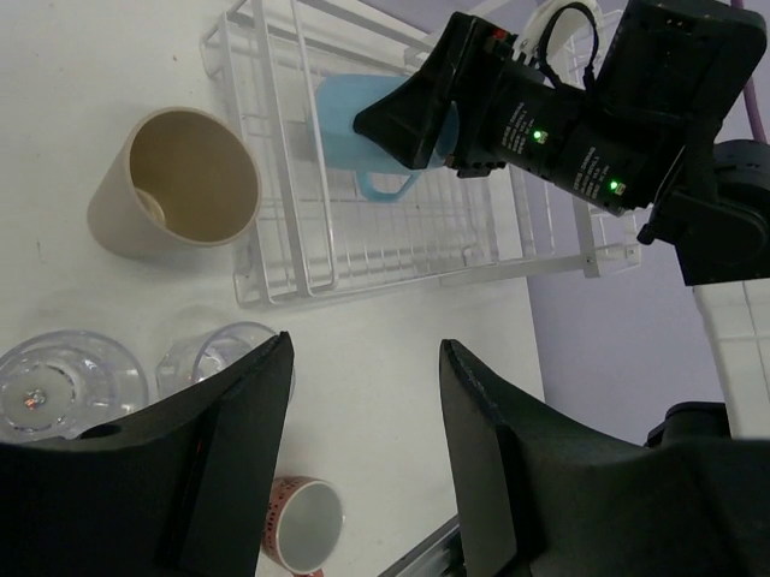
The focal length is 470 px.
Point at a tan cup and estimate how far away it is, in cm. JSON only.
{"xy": [177, 191], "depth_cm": 37.0}
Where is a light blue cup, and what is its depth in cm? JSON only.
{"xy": [343, 95], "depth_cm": 38.2}
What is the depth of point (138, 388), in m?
0.369
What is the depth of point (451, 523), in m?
0.628
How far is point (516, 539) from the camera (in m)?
0.066
